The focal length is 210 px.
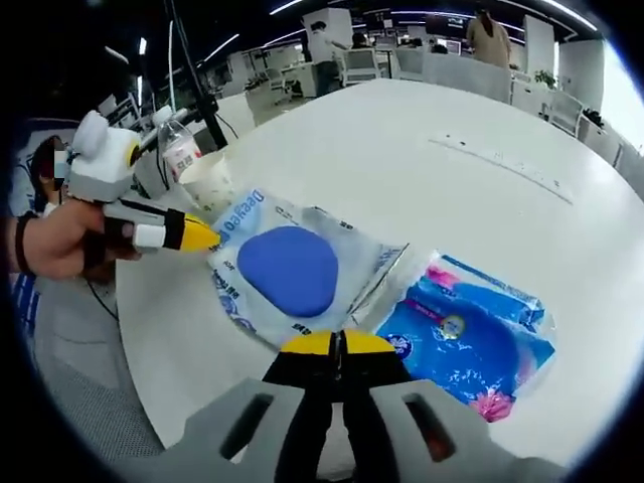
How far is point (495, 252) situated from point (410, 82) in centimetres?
90.0

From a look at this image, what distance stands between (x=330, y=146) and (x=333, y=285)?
10.36 inches

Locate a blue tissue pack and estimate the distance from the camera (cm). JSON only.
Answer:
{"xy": [474, 332], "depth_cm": 11.4}

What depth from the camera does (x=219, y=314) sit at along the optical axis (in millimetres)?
175

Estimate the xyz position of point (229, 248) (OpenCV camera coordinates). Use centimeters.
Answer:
(-11.1, 1.4, 21.4)

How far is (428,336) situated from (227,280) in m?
0.185

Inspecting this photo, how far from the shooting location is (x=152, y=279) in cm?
22.3

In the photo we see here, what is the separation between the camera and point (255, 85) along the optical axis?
146.10 inches

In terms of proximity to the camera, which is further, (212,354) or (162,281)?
(162,281)

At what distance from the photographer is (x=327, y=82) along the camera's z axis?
2.881m

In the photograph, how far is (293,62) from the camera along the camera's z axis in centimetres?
321.5

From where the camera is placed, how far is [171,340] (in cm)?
15.9

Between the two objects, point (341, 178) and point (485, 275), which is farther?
point (341, 178)

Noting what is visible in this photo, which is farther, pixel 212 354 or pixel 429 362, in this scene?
pixel 212 354

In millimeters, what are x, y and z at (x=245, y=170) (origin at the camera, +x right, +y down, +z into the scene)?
(-157, -118, 352)

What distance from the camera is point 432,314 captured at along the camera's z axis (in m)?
0.133

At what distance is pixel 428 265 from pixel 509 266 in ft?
0.291

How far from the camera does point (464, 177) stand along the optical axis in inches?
9.41
